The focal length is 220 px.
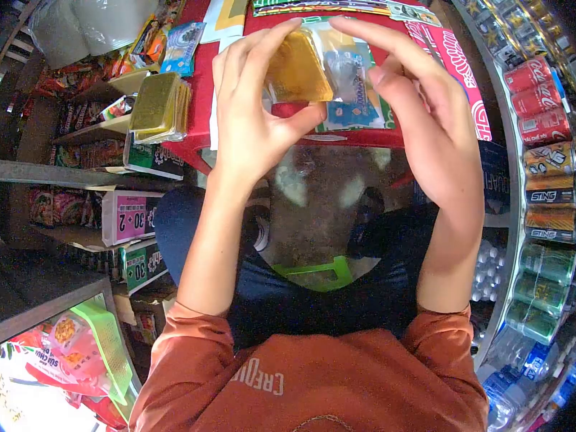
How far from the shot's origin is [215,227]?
231mm

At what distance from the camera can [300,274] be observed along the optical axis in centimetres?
63.7

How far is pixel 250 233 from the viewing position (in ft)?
2.217

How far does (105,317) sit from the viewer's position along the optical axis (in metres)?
0.296

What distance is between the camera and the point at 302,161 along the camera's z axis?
784mm

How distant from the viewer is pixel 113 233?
331 millimetres

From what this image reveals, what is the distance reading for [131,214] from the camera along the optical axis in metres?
0.393
